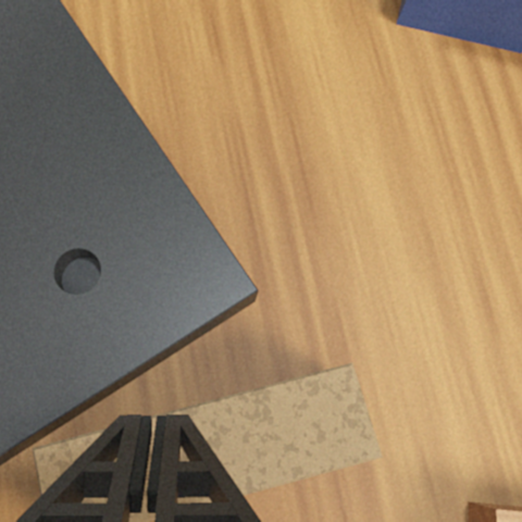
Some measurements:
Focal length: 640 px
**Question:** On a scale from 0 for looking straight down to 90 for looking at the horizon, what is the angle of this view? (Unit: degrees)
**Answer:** 15°

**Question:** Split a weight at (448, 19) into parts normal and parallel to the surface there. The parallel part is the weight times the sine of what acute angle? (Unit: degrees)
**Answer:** 90°

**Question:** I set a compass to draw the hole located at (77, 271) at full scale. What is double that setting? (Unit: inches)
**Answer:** 0.6 inches

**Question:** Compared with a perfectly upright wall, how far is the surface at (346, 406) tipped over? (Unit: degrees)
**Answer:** 90°

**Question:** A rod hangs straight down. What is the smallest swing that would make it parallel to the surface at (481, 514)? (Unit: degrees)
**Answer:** 0°

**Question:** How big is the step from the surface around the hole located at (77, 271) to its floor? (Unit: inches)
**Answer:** 0.5 inches

